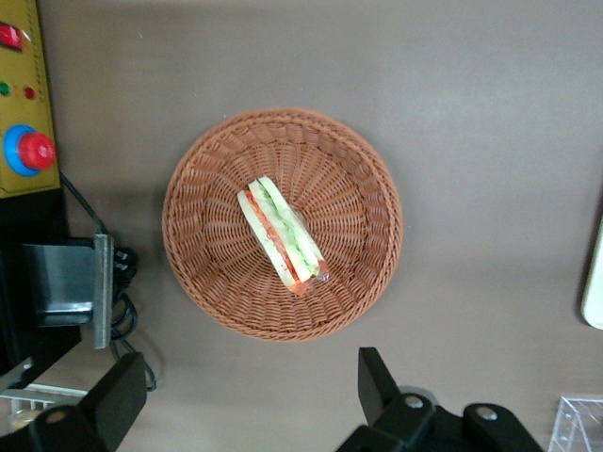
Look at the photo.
Query: How far from the camera would you say the basket at pixel [203, 283] is (inches)?
Result: around 19.0 in
Query: What is the distance between the camera and the spot at pixel [562, 128] (inches)?
Result: around 17.9 in
Query: Is it the case that the spot at pixel [184, 107] lies farther from the camera than the sandwich? (Y/N)
Result: Y
